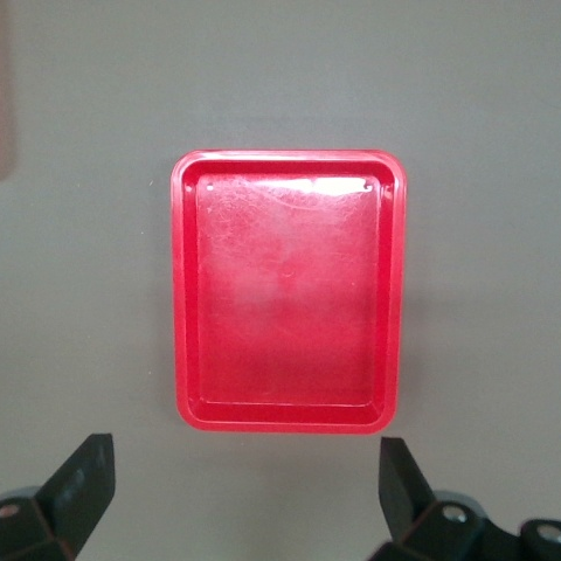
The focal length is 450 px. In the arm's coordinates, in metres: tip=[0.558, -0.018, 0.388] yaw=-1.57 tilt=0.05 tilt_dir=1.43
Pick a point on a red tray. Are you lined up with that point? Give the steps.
Red tray: at (290, 305)
Where the gripper would land: (284, 296)
Error right in the picture ≈ 0.008 m
Error up in the picture ≈ -0.012 m
Picture right, in the arm's axes = (cos(yaw), sin(yaw)) = (cos(-1.57), sin(-1.57)) = (0.001, -1.000)
Picture up, in the arm's axes = (-sin(yaw), cos(yaw)) = (1.000, 0.001)
Move = error right * picture right + error up * picture up = 0.008 * (0.001, -1.000) + (-0.012) * (1.000, 0.001) = (-0.012, -0.008) m
New position = tip + move = (0.558, -0.018) + (-0.012, -0.008) = (0.546, -0.026) m
Length of the move = sqrt((-0.012)^2 + (-0.008)^2) = 0.014 m
Lined up (within 0.02 m)? 0.014 < 0.02, so yes
